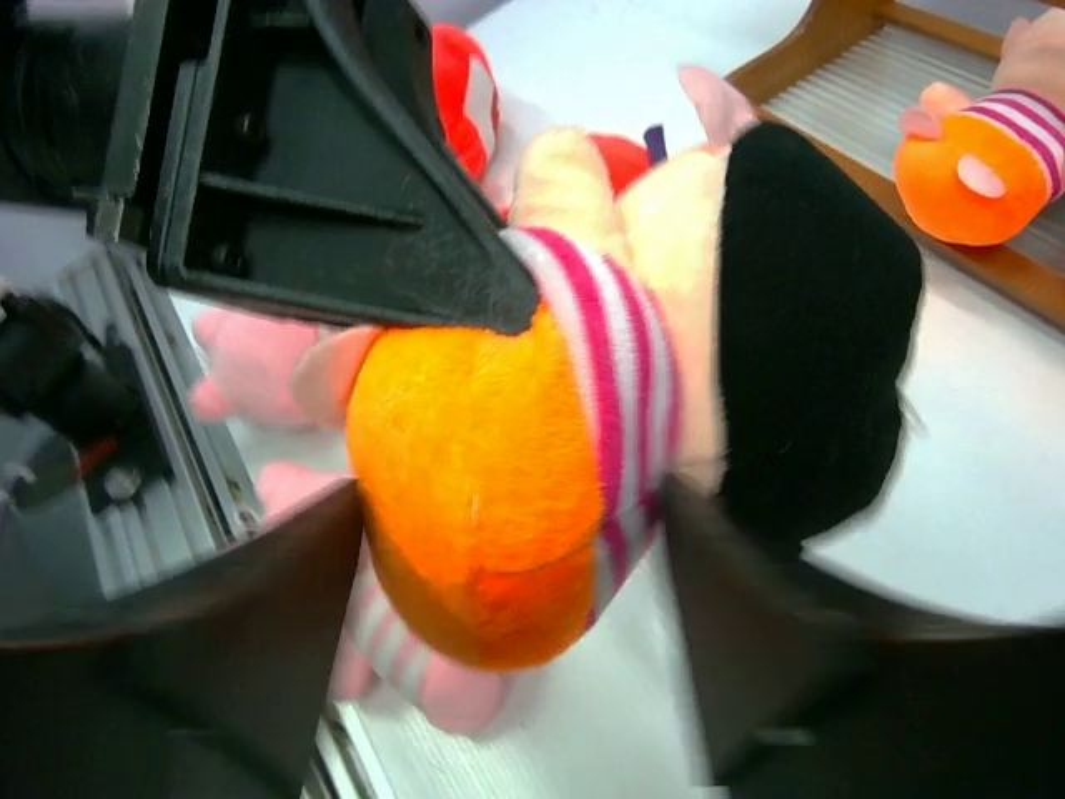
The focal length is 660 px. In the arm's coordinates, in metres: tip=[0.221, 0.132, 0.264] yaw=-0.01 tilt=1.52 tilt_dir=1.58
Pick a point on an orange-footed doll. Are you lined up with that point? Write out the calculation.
Orange-footed doll: at (977, 165)
Where the gripper would land, going straight down: (512, 489)
Offset right in the image ≈ 0.222 m
Offset up in the image ≈ 0.247 m
Image right, in the arm's axes = (cos(yaw), sin(yaw)) = (cos(-0.01), sin(-0.01)) = (1.000, -0.010)
Image up, in the arm's axes = (-sin(yaw), cos(yaw)) = (0.010, 1.000)
Move = offset right × image right + offset up × image up = 0.222 × (1.000, -0.010) + 0.247 × (0.010, 1.000) = (0.224, 0.245) m
Target = tip + move = (0.221, 0.132) + (0.224, 0.245) = (0.445, 0.377) m
Distance to move = √(0.224² + 0.245²) = 0.332 m
Lined up (within 0.02 m)? 0.332 ≥ 0.02, so no
